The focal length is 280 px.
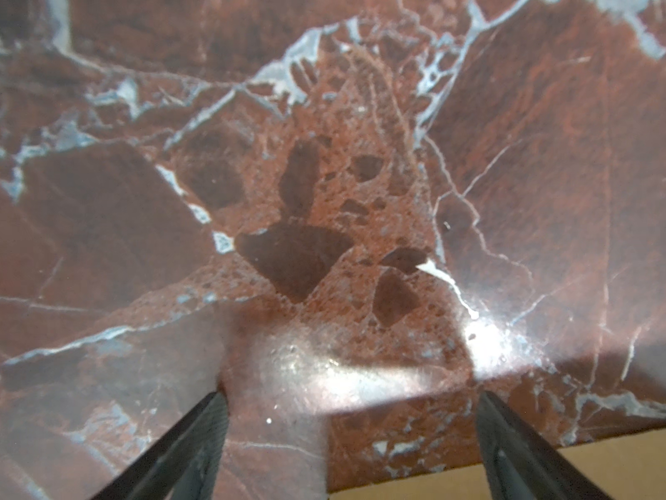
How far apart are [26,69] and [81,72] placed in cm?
1.3

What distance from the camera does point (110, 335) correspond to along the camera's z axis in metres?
0.093

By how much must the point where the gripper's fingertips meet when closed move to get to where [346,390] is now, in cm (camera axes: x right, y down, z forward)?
(-0.1, -0.5, 0.4)

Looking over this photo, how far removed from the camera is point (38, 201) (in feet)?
0.269

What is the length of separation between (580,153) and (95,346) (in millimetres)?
156

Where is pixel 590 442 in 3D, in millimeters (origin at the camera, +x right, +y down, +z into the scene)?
(101, 71, 103)

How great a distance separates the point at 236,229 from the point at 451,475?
0.118 m

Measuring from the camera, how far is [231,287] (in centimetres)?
8.8

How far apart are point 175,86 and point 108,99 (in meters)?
0.017

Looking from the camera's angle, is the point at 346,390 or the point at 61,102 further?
the point at 346,390

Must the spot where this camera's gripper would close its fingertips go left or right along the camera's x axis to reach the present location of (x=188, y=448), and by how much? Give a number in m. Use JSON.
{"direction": "left", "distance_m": 0.044}

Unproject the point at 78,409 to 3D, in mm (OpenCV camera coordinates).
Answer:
(-86, 51, 102)

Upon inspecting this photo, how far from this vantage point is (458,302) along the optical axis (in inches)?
3.45

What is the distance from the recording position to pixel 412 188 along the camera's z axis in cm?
7.8

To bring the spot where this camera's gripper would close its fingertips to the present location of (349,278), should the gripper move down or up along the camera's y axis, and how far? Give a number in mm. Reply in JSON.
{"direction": "up", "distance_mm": 42}

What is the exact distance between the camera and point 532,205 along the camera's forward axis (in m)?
0.078

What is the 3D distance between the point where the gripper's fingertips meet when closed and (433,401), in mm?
31

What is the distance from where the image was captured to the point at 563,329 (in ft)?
0.294

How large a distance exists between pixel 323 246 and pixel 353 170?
22 millimetres

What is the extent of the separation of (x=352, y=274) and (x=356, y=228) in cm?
1.3

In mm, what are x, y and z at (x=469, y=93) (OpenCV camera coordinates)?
(36, -38, 71)

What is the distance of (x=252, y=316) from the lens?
0.297ft

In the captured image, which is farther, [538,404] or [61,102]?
[538,404]

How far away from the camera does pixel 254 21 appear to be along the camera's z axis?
0.068 meters

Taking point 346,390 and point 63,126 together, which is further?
point 346,390
